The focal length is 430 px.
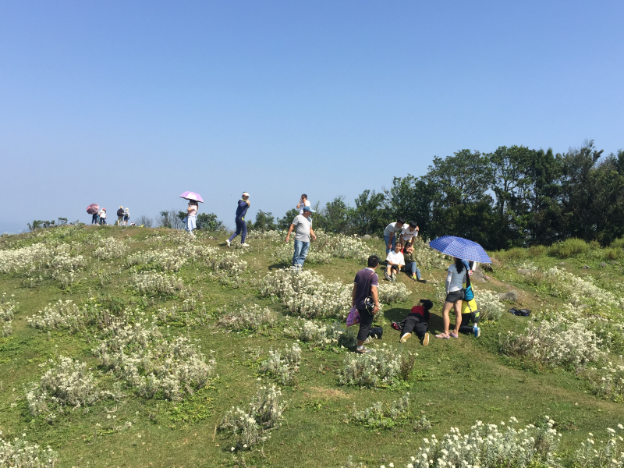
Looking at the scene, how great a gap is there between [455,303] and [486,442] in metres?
4.86

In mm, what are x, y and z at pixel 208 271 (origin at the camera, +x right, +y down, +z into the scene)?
(-3401, 1248, 14101)

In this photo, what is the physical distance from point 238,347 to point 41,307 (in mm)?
6214

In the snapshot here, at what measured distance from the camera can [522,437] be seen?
222 inches

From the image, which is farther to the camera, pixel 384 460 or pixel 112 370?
pixel 112 370

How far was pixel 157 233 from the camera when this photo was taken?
65.6ft

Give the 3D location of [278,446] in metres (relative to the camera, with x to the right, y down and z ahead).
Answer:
(-0.48, 3.00, 6.03)

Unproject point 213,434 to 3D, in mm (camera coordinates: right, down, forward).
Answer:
(-1484, 3016, 6446)

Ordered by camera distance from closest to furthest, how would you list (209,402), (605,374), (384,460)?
(384,460) < (209,402) < (605,374)

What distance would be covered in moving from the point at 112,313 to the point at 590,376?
10932 mm

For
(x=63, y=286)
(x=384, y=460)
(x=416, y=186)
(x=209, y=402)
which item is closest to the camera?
(x=384, y=460)

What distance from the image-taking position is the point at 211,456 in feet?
19.4

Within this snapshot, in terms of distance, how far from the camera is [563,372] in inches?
349

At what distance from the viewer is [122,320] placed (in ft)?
33.9

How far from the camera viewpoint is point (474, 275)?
1562 cm

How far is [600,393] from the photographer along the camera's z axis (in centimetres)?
784

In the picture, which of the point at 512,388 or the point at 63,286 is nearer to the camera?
the point at 512,388

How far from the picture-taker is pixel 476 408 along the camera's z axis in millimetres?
7034

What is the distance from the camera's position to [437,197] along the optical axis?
44.4 m

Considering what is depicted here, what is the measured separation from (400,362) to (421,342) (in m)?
1.72

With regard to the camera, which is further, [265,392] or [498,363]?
[498,363]

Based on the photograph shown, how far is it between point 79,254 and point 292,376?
41.2ft

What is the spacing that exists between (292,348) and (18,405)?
4.88 m
